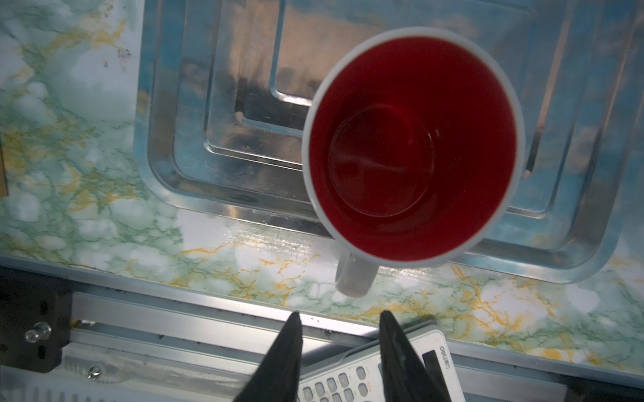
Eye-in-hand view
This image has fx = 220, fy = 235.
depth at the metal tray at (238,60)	16.8 cm
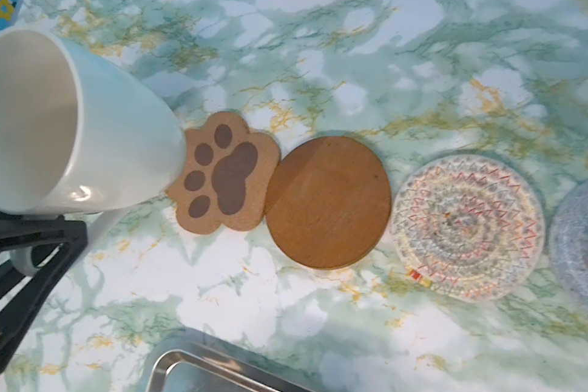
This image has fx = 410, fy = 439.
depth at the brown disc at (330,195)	34.9 cm
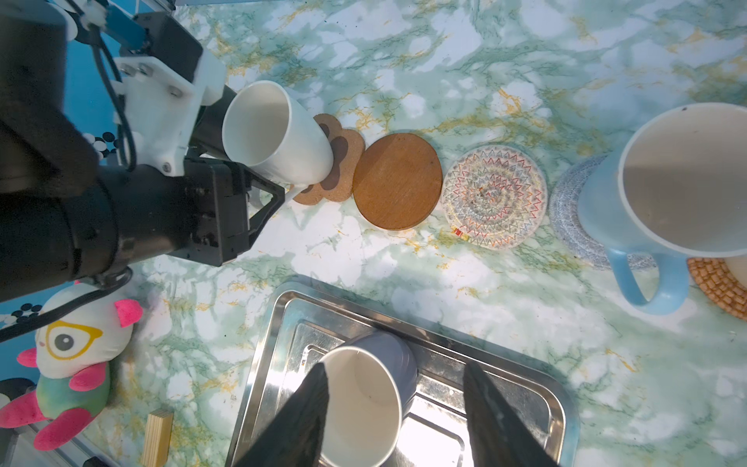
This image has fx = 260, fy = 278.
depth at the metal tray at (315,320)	32.1 cm
